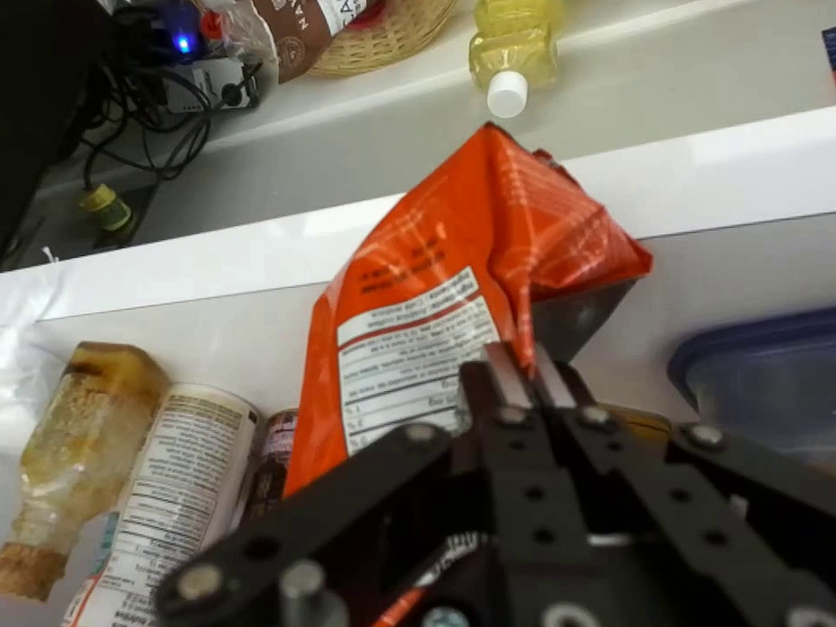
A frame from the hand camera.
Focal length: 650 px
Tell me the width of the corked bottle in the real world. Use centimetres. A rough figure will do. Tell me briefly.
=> Maybe 5 centimetres.
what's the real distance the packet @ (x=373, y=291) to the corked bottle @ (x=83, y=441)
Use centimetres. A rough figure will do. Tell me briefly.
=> Best guess: 20 centimetres.
